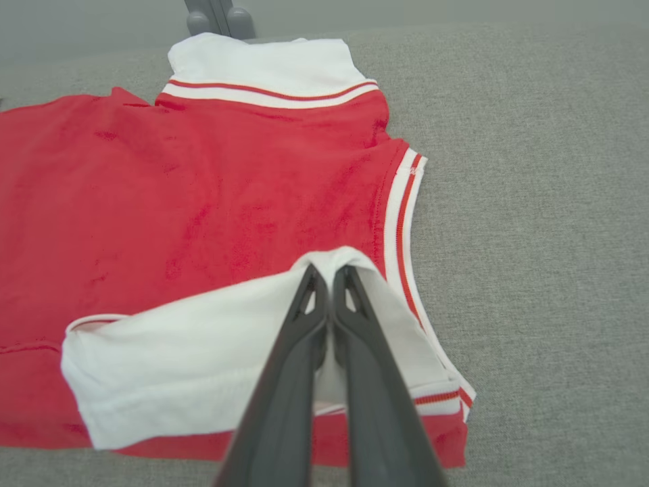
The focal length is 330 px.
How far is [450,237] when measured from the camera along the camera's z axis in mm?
200

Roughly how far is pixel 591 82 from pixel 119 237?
0.364 metres

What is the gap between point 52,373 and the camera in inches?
6.63

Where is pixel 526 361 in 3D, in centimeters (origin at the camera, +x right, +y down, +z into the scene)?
(10.4, 6.1, 17.2)

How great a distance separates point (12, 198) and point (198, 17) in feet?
1.509

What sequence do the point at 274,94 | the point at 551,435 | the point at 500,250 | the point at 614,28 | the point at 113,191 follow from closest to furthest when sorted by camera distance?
the point at 551,435 < the point at 500,250 < the point at 113,191 < the point at 274,94 < the point at 614,28

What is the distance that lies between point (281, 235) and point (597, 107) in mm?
255

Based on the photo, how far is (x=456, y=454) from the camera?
0.501 ft

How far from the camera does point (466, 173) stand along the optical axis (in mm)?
220

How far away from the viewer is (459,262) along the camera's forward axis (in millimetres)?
194

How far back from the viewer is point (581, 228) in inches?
7.94

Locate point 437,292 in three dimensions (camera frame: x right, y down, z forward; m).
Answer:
(0.062, 0.027, 0.187)

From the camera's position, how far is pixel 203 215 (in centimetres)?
20.6

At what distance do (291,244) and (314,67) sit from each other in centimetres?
14.3

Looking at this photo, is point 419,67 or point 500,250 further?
point 419,67

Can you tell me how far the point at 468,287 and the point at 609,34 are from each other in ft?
0.976

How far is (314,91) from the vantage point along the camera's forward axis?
0.785ft

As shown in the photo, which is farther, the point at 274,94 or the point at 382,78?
the point at 382,78

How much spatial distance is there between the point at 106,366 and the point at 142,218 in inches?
4.48

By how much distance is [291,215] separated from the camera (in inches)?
7.82

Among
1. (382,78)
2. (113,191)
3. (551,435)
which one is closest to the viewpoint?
(551,435)

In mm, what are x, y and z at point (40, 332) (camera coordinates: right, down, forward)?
(-161, 50, 180)

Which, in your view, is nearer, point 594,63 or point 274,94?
point 274,94
